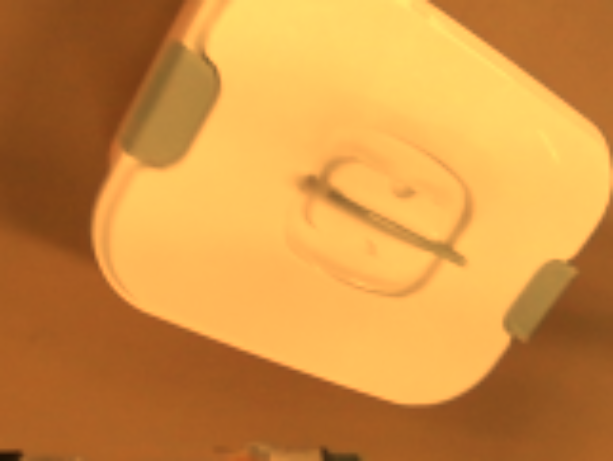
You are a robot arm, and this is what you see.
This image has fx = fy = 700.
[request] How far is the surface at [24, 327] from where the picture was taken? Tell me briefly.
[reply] Roughly 550 millimetres from the viewpoint.
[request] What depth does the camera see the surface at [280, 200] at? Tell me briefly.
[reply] About 417 millimetres from the camera.
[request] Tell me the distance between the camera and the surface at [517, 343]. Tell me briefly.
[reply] 772 millimetres from the camera.
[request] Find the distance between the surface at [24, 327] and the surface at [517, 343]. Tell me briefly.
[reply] Close to 508 millimetres.
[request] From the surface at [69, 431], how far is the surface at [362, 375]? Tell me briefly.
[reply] About 286 millimetres.
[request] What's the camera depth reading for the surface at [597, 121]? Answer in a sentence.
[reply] That's 685 millimetres.
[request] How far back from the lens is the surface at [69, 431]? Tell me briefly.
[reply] 606 millimetres from the camera.
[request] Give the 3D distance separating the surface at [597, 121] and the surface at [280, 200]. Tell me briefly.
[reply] About 399 millimetres, straight-line.
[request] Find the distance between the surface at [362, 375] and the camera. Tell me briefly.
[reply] About 500 millimetres from the camera.
